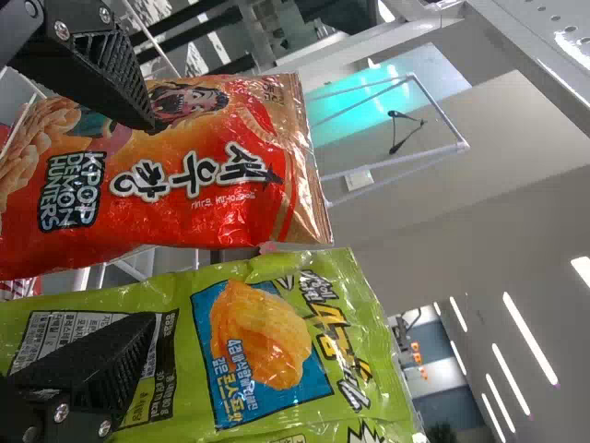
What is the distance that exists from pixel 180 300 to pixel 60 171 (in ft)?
0.362

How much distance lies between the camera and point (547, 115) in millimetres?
1479

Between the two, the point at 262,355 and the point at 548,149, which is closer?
the point at 262,355

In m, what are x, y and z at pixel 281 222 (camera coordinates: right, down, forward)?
(-0.010, 0.002, 0.203)

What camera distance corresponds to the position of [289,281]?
0.181m

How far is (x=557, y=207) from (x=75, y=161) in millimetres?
1723

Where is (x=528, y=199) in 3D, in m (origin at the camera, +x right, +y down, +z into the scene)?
(0.902, -0.077, 1.416)

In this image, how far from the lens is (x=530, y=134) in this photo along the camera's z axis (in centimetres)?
146.1

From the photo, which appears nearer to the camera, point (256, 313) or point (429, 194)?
point (256, 313)

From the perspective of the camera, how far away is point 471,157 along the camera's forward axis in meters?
1.497

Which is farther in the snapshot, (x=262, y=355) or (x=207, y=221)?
(x=207, y=221)

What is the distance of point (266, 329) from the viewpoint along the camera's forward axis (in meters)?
0.153

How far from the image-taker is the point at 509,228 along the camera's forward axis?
152.0cm

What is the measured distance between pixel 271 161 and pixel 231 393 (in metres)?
0.126

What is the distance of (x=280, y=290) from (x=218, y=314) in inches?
1.27

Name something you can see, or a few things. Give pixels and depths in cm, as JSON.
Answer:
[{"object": "orange-red bag", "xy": [241, 166], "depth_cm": 20.7}, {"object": "green bag", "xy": [259, 342], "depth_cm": 14.9}]

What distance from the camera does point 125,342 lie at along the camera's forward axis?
0.127 metres

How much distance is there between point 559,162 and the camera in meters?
1.363
